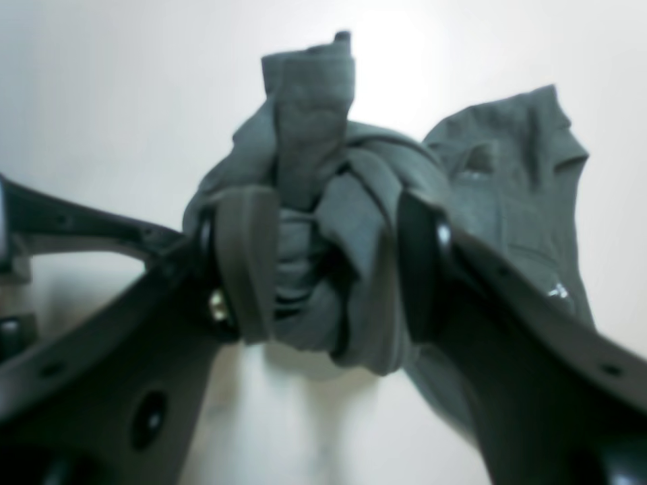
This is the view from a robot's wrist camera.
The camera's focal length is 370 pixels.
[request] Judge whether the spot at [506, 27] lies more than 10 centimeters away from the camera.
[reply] yes
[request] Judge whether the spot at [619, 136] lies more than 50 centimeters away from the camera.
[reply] no
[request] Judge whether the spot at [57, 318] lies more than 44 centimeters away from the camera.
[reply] no
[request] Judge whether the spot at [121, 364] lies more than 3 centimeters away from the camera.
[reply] yes
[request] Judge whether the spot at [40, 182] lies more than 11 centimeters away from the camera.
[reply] yes
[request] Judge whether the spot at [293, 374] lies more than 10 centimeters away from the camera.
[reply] yes
